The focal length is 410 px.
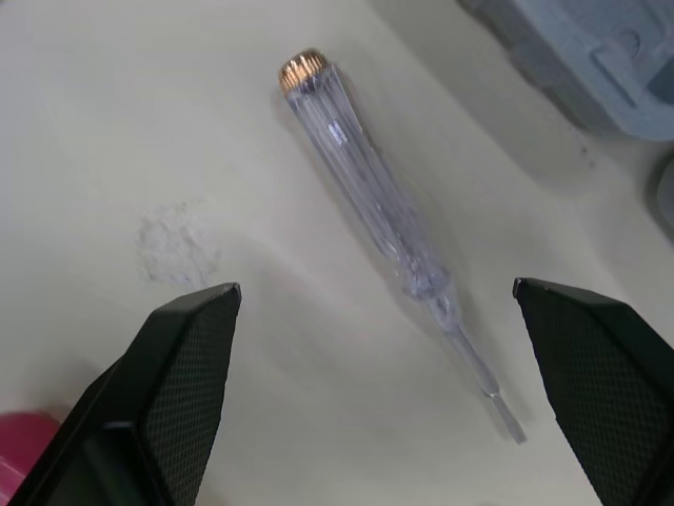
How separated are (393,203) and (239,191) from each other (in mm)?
40

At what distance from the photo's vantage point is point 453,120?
0.341 feet

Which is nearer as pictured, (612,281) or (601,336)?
(601,336)

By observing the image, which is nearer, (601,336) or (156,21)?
(601,336)

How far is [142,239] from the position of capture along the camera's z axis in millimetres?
109

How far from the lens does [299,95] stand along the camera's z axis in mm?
101

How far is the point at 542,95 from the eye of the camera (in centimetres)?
10.2

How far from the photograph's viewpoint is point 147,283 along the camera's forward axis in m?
0.112

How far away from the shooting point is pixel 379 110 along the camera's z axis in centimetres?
10.3

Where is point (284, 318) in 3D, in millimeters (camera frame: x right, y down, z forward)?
(-15, 18, 115)

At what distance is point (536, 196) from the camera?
4.28 inches

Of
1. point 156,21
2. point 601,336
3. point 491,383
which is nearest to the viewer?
point 601,336

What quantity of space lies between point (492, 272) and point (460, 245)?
0.012 m

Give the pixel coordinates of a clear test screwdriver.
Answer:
[358, 179]

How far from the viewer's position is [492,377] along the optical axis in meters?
0.118

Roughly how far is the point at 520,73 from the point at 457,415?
0.095 metres

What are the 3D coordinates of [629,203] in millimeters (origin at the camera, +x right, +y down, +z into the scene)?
(79, -14, 110)
